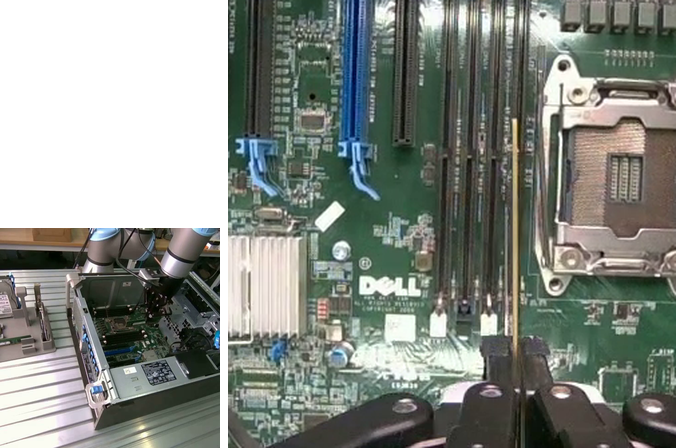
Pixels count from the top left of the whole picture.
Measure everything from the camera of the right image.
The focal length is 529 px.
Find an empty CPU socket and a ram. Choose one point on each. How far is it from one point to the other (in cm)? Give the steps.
Empty CPU socket: pixel (628, 182), depth ≈ 22.8 cm
Ram: pixel (497, 173), depth ≈ 22.4 cm
Gap in the image plane ≈ 5.7 cm
Depth gap = 22.8 − 22.4 = 0.4 cm
Total distance = √(gap in the image plane² + depth gap²) = √(5.7² + 0.4²) = 5.7 cm
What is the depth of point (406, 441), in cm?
9.5
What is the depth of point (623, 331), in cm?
23.2
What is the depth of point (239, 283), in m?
0.217
